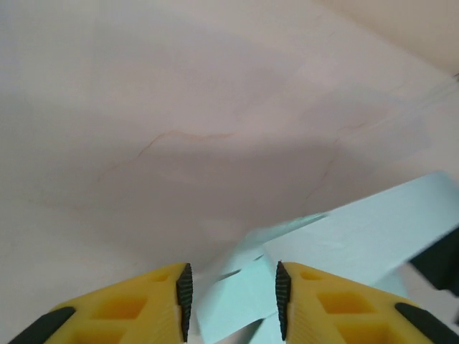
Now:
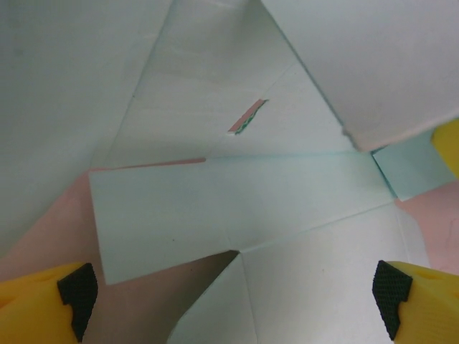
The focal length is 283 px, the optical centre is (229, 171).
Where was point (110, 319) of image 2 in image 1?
out of view
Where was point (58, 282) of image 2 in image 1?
on the gripper
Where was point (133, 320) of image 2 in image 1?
out of view
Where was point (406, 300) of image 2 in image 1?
on the gripper
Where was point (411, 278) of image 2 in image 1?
on the gripper
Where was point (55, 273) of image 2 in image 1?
on the gripper
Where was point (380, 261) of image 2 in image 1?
on the gripper
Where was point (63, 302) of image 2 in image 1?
on the gripper
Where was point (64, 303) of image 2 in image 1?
on the gripper
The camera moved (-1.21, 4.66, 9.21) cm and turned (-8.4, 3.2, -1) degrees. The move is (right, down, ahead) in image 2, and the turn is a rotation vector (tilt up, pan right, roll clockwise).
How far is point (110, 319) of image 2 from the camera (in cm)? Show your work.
Match in image 1: out of view, so can't triangulate
Depth by eye: about 9.8 cm
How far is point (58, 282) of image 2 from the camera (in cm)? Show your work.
Match in image 1: it moves with the camera, so can't triangulate
Depth by eye: about 7.7 cm
